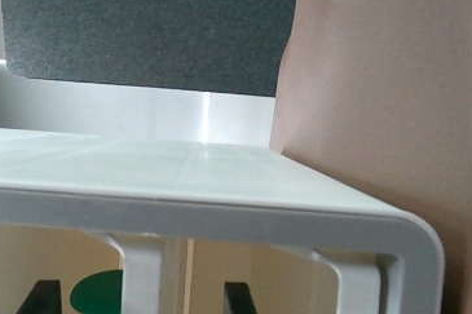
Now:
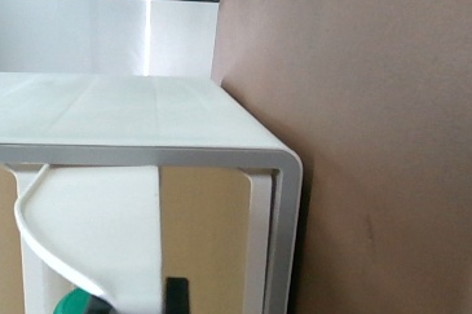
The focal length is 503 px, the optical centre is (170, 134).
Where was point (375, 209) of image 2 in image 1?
out of view
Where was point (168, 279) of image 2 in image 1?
on the gripper
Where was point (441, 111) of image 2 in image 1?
out of view
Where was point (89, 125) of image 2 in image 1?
[66, 169]
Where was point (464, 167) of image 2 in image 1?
out of view
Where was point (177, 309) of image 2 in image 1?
on the gripper
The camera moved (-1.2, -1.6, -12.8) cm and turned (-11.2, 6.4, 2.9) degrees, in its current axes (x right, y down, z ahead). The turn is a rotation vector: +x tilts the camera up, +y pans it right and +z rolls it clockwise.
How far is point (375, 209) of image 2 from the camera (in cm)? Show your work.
In image 1: out of view, so can't triangulate
Depth by eye ~ 20.6 cm
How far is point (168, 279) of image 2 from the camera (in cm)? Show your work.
In image 1: it moves with the camera, so can't triangulate
Depth by eye ~ 15.9 cm
